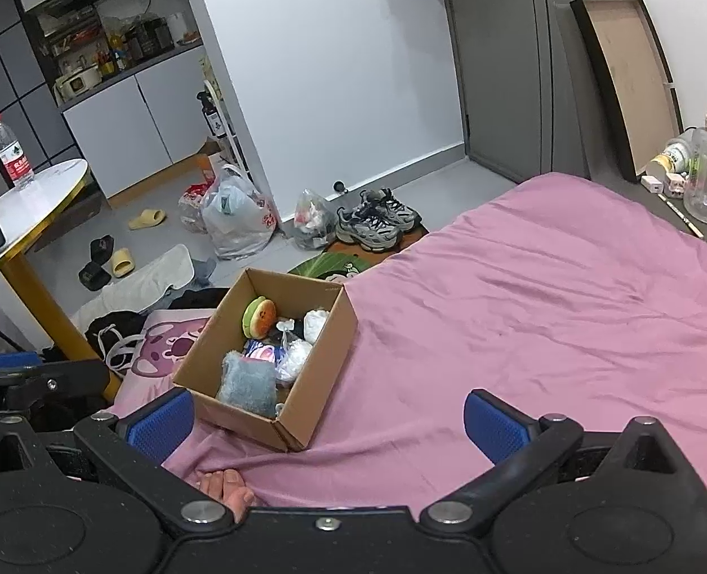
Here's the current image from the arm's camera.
Prompt: What depth would a depth sensor at the camera report for pixel [431, 417]?
1: 0.21 metres
2: 0.46 metres
Response: 2: 0.46 metres

Prompt: Estimate the camera's range to pixel [281, 95].
1: 1.33 metres
2: 3.78 metres
3: 2.25 metres
Response: 1: 1.33 metres

Prompt: Estimate depth: pixel [99, 254].
1: 0.38 metres
2: 1.79 metres
3: 0.83 metres
Response: 2: 1.79 metres

Prompt: Estimate the extra distance from the camera to pixel [391, 232] compared with pixel [354, 336].
1: 1.37 metres
2: 2.27 metres
3: 0.83 metres
Response: 3: 0.83 metres

Prompt: camera to pixel [301, 254] distance pls
1: 1.54 metres
2: 0.39 metres
3: 0.20 metres
4: 0.77 metres
Response: 1: 1.54 metres

Prompt: Measure pixel [591, 382] to pixel [391, 232], straight line.
1: 1.04 metres
2: 1.97 metres
Response: 1: 1.04 metres

Prompt: How far away does pixel [591, 382] sit from the point where this was shot?
1: 0.43 metres
2: 1.52 metres
3: 0.23 metres
4: 0.81 metres
Response: 1: 0.43 metres

Prompt: How far is pixel [281, 95] away from pixel [354, 336]?
1: 1.88 metres
2: 1.07 metres
Response: 2: 1.07 metres

